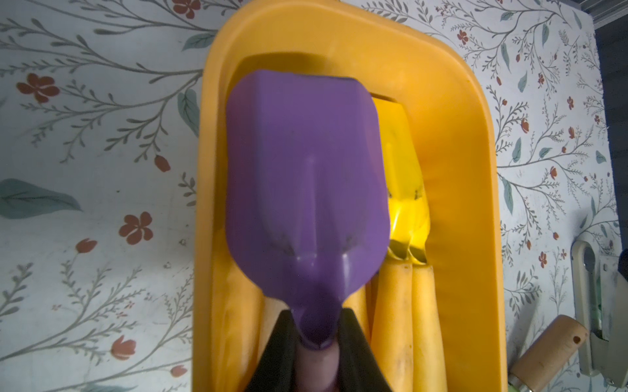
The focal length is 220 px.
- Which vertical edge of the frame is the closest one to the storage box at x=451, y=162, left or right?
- right
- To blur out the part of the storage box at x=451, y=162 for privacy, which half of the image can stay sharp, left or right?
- left
